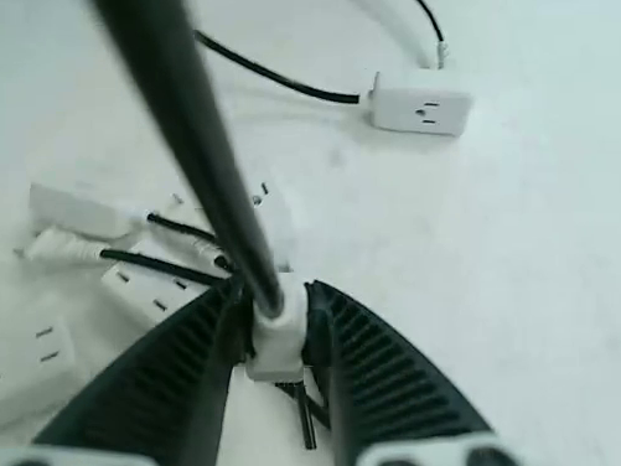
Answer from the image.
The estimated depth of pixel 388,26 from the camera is 13.4 inches.
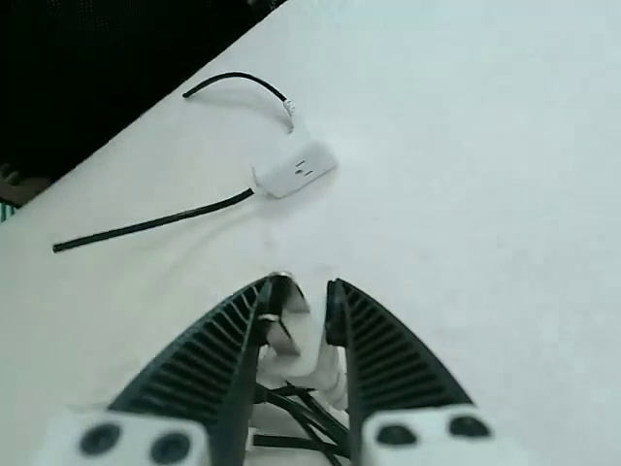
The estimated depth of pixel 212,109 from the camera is 13.5 inches.
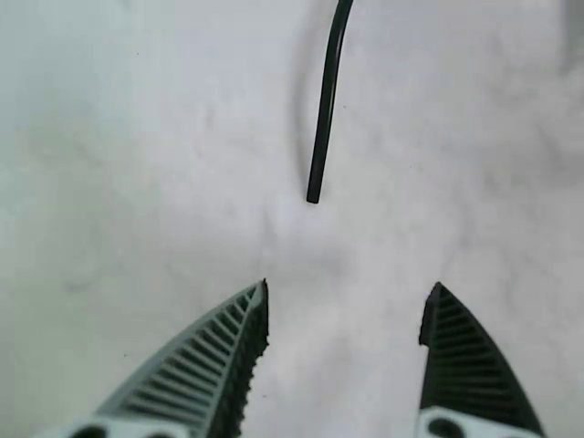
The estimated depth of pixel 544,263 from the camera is 6.0 inches.
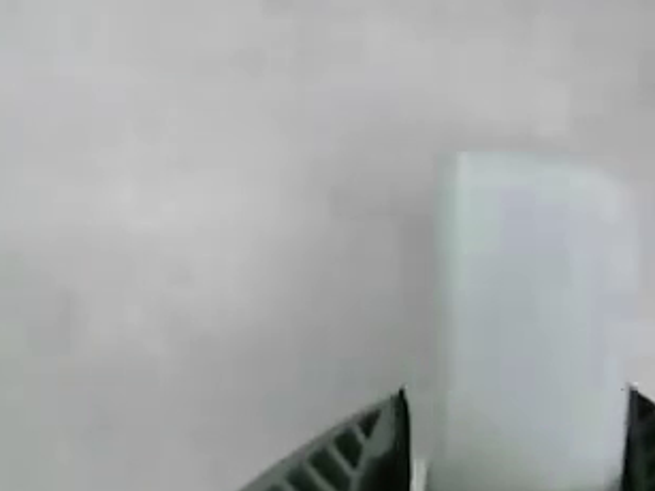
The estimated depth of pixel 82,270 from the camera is 5.3 inches.
